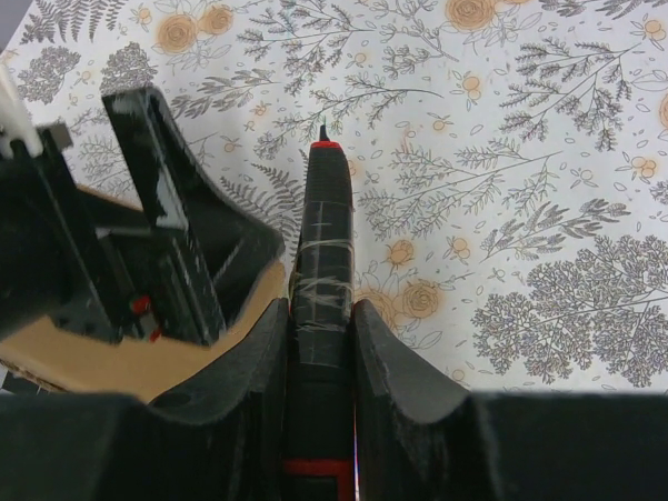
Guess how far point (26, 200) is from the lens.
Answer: 17.3 cm
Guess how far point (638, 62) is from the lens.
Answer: 36.6 cm
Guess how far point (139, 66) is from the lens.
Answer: 44.5 cm
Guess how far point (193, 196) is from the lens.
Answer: 19.7 cm
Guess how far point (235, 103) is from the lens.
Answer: 42.1 cm
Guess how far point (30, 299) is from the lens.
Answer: 17.2 cm
